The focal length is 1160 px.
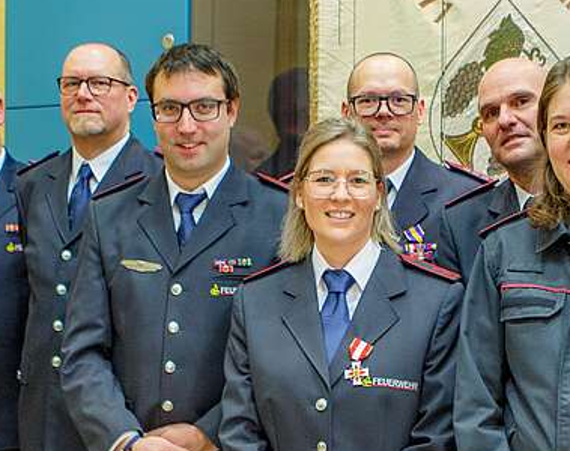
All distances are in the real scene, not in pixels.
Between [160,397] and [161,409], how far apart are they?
0.03 metres

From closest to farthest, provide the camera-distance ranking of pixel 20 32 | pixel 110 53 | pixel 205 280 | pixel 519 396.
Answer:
pixel 519 396, pixel 205 280, pixel 110 53, pixel 20 32

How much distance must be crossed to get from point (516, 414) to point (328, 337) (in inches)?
17.0

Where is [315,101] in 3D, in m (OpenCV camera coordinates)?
(0.09, -0.39, 3.61)

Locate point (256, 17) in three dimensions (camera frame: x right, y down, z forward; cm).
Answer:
(-9, -67, 374)

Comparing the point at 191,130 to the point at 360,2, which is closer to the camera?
the point at 191,130

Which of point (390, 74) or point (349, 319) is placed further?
point (390, 74)

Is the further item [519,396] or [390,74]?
[390,74]

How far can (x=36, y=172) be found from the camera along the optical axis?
3.40 metres

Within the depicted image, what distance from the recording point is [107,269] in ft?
9.20

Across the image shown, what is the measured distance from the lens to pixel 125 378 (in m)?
2.75

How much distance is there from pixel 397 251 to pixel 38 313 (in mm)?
1164

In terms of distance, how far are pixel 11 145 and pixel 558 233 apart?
260 cm

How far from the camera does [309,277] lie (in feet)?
8.13

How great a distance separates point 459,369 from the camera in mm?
2276

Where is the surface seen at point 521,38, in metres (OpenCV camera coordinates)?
(0.65, -0.52, 3.18)

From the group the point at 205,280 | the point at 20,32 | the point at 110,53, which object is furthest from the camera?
the point at 20,32

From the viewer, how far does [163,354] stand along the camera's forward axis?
2.71 m

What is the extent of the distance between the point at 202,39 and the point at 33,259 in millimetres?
1014

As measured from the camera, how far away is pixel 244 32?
12.4ft

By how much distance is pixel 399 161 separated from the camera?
117 inches

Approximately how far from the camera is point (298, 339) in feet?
7.88

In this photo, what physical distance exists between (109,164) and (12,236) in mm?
410
